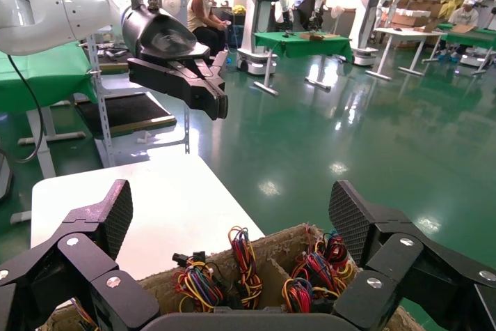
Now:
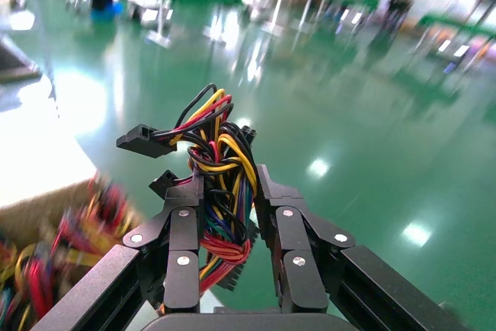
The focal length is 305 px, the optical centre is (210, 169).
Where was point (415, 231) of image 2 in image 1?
out of view
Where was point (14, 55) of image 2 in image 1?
[156, 105]
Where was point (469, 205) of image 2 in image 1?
out of view
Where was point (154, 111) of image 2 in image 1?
[263, 154]
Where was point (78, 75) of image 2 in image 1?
[194, 119]
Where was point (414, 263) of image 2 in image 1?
out of view
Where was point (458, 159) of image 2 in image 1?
out of view
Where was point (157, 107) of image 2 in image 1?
[265, 151]
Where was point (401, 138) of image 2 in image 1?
out of view
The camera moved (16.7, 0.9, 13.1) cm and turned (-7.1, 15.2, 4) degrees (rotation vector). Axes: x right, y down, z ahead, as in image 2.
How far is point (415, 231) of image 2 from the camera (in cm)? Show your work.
Same point in image 1: out of view, so can't triangulate
Depth ≈ 168.9 cm
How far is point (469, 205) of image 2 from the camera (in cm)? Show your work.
Same point in image 1: out of view, so can't triangulate
Depth ≈ 190.1 cm
